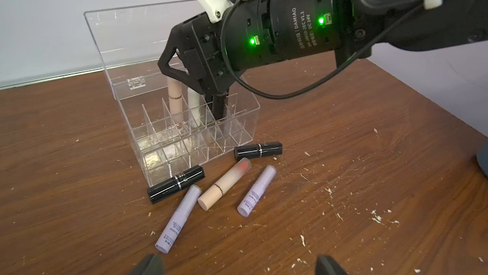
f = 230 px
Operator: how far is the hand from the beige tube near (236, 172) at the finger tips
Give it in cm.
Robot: approximately 23.4 centimeters
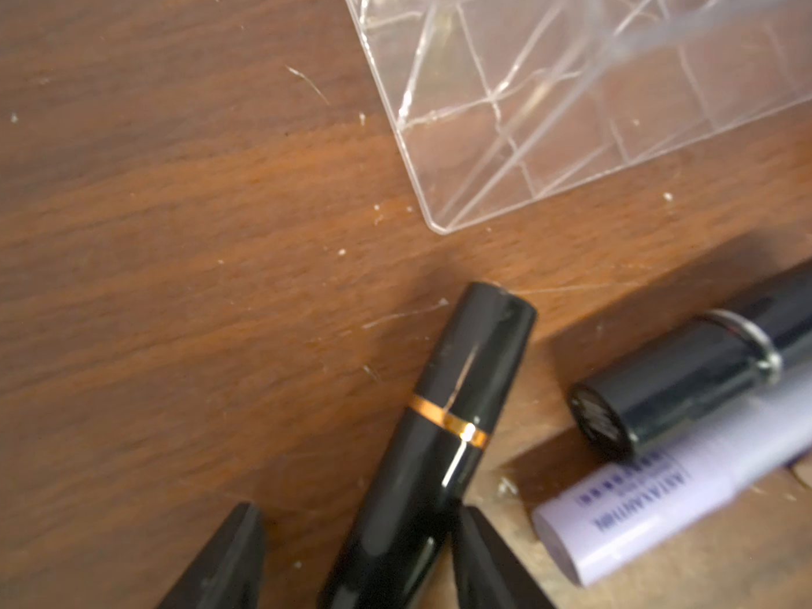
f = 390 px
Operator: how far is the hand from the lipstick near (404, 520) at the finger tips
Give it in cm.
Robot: approximately 1.4 centimeters
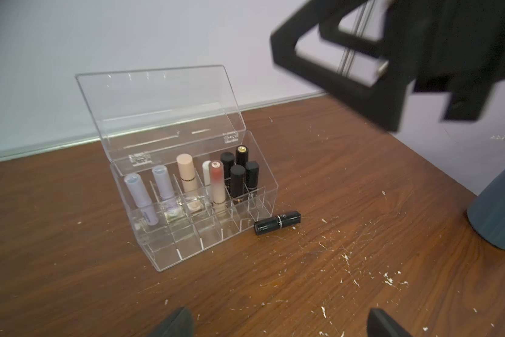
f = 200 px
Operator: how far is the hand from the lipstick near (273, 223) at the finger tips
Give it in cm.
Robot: approximately 22.4 centimeters
